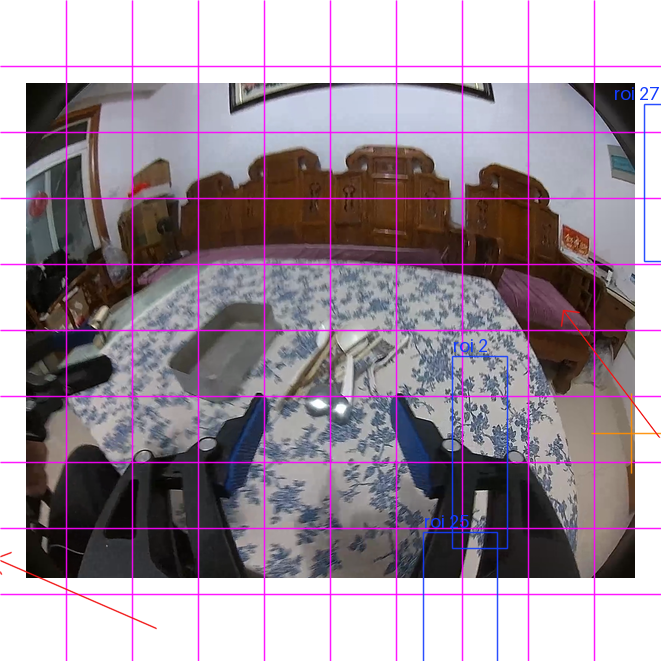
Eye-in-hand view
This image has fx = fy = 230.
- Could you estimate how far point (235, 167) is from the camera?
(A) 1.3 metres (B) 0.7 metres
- A
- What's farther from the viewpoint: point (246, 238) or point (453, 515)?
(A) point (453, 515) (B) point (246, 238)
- B
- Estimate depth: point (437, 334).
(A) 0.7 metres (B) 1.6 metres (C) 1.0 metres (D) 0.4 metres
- D
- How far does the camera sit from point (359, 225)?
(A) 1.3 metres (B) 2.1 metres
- A
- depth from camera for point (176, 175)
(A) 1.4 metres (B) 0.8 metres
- A
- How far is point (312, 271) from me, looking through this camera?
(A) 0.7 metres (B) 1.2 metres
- A
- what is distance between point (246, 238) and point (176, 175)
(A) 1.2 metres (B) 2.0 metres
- A
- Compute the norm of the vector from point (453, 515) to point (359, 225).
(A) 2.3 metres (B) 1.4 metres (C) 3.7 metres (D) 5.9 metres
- B
